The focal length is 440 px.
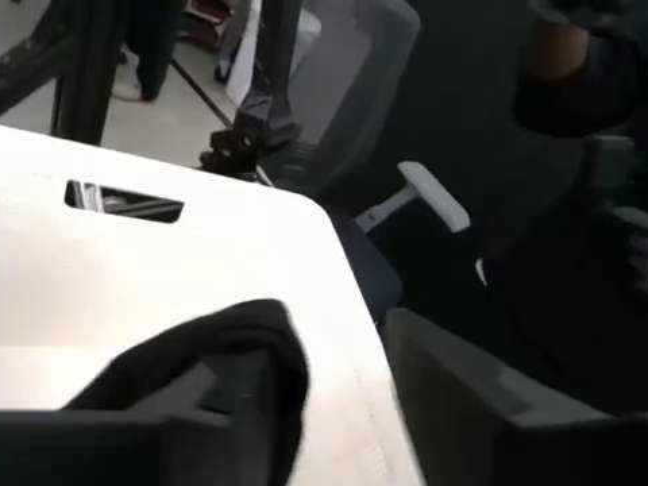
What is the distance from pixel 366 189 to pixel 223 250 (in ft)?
2.414

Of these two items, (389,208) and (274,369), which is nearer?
(274,369)

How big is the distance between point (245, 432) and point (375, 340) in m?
0.210

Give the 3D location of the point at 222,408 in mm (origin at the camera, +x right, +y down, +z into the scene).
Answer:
(-14, 22, 57)

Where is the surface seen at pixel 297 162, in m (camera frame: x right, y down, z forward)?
(-0.063, -0.185, 1.008)

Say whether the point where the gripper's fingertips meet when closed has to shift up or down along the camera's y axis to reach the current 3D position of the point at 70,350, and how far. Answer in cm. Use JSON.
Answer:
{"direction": "down", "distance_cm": 6.7}

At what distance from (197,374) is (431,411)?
0.041 m

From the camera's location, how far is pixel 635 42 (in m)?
0.466

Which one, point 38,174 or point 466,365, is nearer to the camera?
point 466,365

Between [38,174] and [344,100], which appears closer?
[38,174]

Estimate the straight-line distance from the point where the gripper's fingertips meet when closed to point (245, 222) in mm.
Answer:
218

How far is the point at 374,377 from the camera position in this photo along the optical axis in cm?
26.2

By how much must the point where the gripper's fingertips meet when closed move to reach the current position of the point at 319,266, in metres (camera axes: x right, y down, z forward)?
(-0.006, -0.004, 0.199)

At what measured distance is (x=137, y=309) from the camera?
13.32 inches

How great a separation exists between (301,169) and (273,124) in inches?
20.03

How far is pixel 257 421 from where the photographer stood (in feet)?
0.223

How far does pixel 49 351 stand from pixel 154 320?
8.5cm

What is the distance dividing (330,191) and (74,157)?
0.797 meters

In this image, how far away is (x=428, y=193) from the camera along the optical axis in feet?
2.938

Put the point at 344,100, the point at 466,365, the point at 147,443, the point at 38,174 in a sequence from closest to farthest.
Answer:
the point at 147,443 → the point at 466,365 → the point at 38,174 → the point at 344,100

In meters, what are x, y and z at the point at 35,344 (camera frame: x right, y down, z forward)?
(-0.228, 0.080, 0.327)

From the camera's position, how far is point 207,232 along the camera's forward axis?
315 mm

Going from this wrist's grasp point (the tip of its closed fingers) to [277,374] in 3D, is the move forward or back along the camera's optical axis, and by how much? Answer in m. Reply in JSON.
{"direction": "back", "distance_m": 0.025}

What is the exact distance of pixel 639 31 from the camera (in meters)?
0.467

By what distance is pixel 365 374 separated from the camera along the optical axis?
26.6 centimetres

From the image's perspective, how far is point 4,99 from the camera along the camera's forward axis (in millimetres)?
278

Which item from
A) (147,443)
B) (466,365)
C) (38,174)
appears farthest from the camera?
(38,174)
